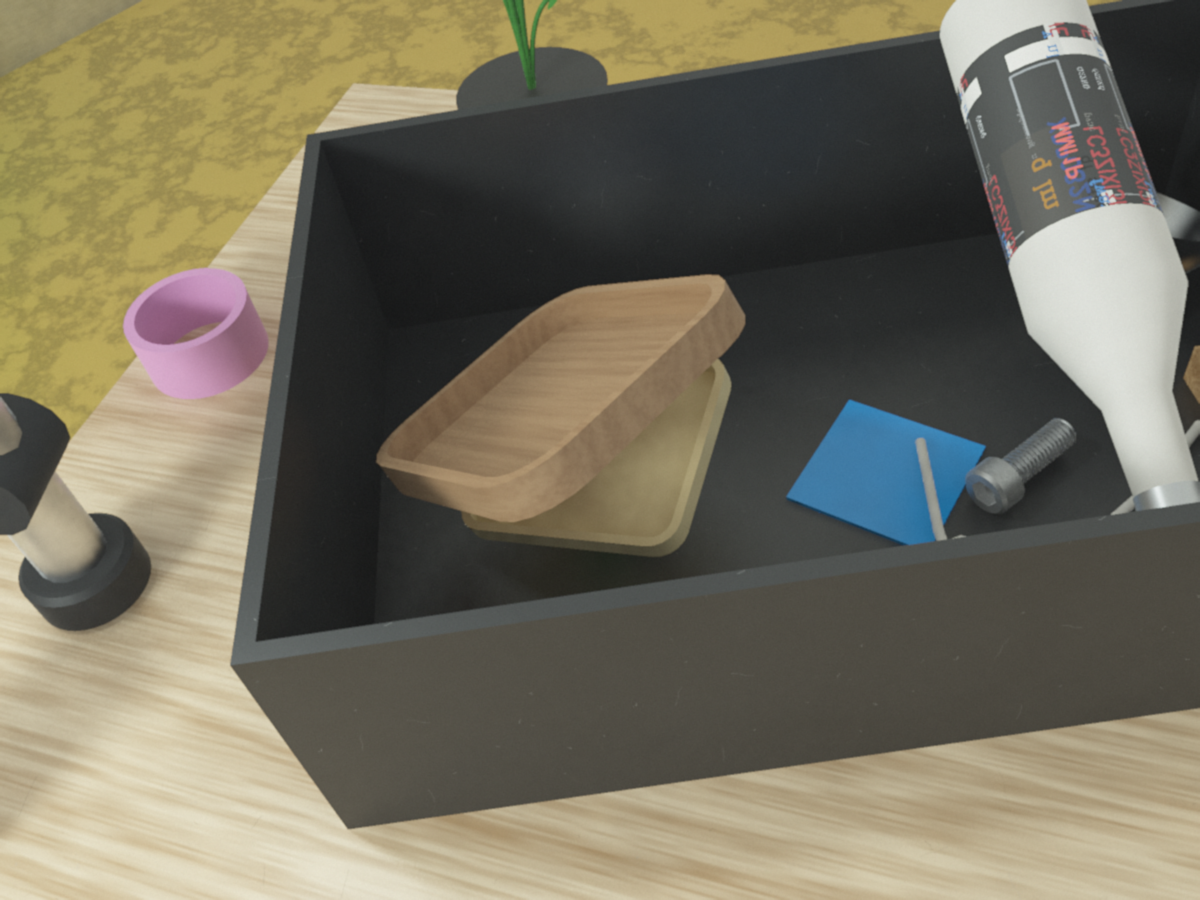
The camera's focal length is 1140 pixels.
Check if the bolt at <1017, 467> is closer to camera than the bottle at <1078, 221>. no
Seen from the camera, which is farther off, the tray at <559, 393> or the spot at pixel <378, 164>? The spot at pixel <378, 164>, by depth.
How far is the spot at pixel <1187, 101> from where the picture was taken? Somewhere near 0.777 metres.
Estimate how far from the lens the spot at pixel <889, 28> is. Looks like 2.232 metres.
